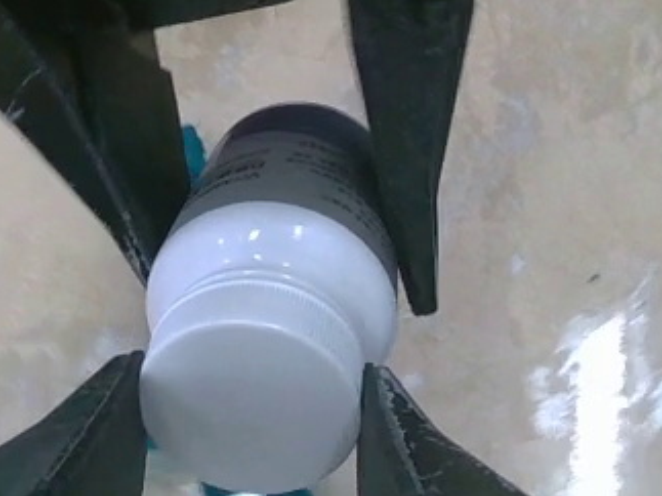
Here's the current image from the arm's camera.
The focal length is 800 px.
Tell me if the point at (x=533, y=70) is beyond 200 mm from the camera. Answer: Yes.
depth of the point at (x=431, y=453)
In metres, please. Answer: Roughly 0.099 m.
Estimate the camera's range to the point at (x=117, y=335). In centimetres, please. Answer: Roughly 34.5 cm.
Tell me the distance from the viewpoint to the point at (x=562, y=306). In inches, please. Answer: Roughly 13.4 in.
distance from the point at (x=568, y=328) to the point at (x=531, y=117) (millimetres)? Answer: Roughly 107 mm.
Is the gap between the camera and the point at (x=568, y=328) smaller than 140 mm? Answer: No.
